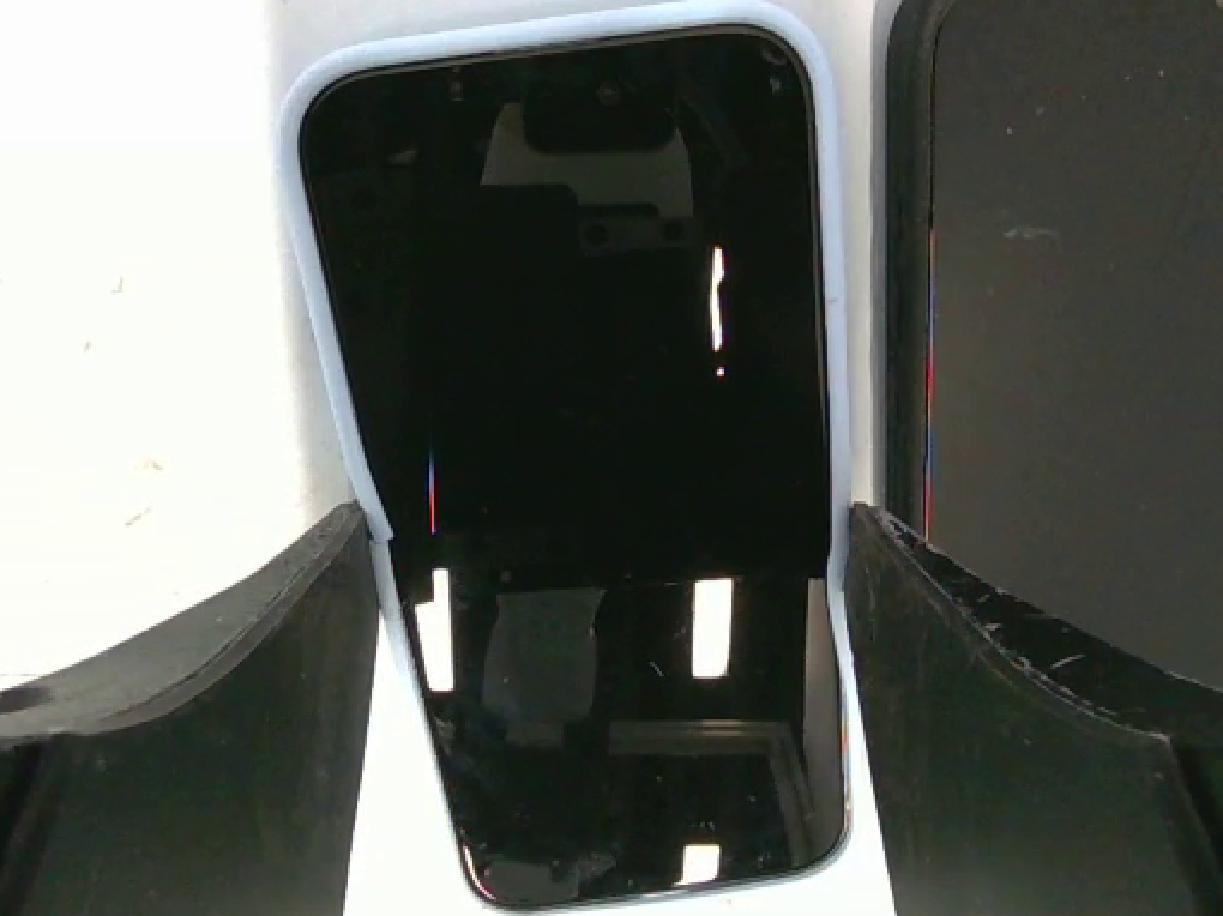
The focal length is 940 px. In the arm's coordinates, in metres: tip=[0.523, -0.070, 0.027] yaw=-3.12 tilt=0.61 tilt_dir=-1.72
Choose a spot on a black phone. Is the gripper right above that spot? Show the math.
Black phone: at (1135, 111)
Going straight down, the gripper lands at: (619, 522)
Error right in the image ≈ 0.076 m
Error up in the image ≈ 0.062 m
Image right, in the arm's axes = (cos(yaw), sin(yaw)) = (cos(-3.12), sin(-3.12)) = (-1.000, -0.022)
Image up, in the arm's axes = (-sin(yaw), cos(yaw)) = (0.022, -1.000)
Move = error right × image right + error up × image up = 0.076 × (-1.000, -0.022) + 0.062 × (0.022, -1.000) = (-0.075, -0.064) m
Target = tip + move = (0.523, -0.070) + (-0.075, -0.064) = (0.448, -0.134) m
Length of the move = √((-0.075)² + (-0.064)²) = 0.099 m
Lined up (within 0.02 m)? 0.099 ≥ 0.02, so no
